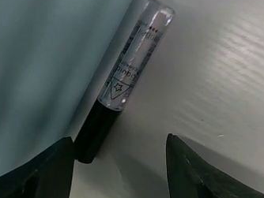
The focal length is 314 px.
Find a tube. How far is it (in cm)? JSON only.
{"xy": [125, 82], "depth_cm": 15.6}
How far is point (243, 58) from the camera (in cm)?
13.9
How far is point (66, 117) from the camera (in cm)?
16.4
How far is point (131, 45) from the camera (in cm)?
15.4
